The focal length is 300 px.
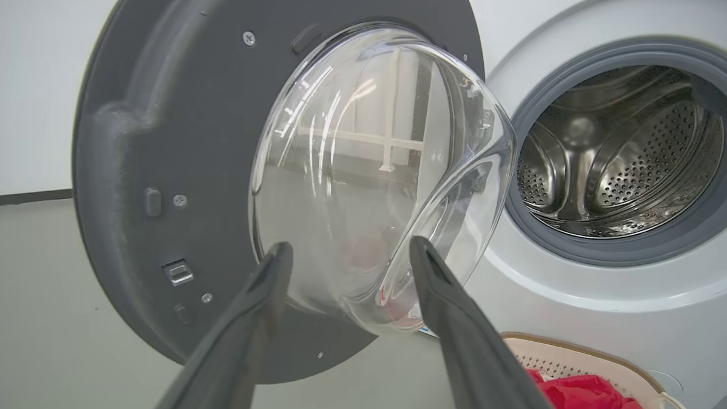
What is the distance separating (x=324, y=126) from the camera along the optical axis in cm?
19.1

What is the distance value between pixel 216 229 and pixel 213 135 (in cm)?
5.6

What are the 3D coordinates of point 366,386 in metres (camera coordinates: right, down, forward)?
(0.006, 0.340, 0.557)

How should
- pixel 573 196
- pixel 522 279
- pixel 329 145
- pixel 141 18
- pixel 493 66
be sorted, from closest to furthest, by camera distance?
pixel 141 18
pixel 329 145
pixel 493 66
pixel 522 279
pixel 573 196

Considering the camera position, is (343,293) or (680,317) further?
(680,317)

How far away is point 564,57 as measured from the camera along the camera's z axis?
0.369m

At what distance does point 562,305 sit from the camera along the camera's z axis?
1.608ft

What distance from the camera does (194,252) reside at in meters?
0.173

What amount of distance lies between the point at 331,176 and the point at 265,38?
0.297 feet

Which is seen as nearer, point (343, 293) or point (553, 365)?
point (343, 293)

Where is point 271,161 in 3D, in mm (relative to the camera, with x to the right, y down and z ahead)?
(-59, -28, 186)

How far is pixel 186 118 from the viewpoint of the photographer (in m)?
0.150

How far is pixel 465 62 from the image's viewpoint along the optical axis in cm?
31.5

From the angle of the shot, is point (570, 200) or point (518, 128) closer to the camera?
point (518, 128)

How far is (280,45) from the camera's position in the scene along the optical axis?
17.0cm

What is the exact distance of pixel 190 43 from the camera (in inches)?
5.50

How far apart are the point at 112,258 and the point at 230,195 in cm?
6.6

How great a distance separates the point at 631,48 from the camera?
1.106 feet

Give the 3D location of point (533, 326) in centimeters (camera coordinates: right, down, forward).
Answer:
(30.0, 21.6, 52.8)

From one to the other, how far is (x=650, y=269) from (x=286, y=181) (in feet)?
1.783

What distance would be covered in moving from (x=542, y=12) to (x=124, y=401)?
0.867 m

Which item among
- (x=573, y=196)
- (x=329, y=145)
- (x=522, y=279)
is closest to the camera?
(x=329, y=145)

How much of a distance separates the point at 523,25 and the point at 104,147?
440mm
